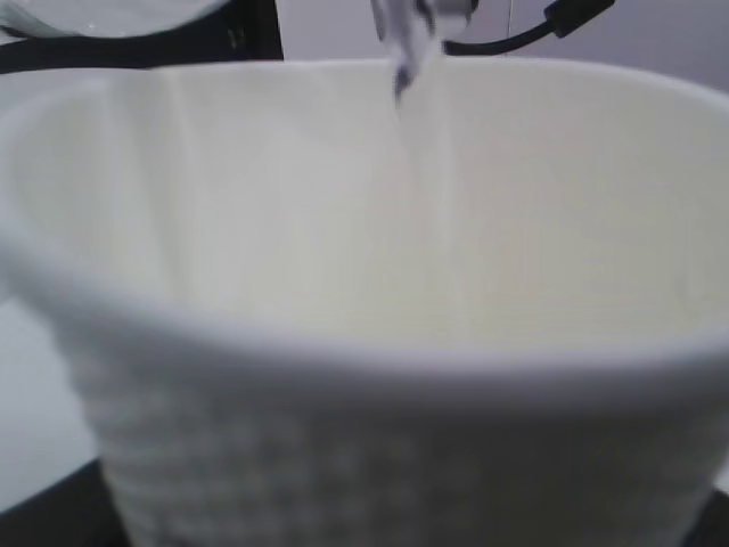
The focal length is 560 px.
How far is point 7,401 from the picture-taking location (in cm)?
37.7

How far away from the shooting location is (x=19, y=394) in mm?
383

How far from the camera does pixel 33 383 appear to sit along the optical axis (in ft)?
1.290

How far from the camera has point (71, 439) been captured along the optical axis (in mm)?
346
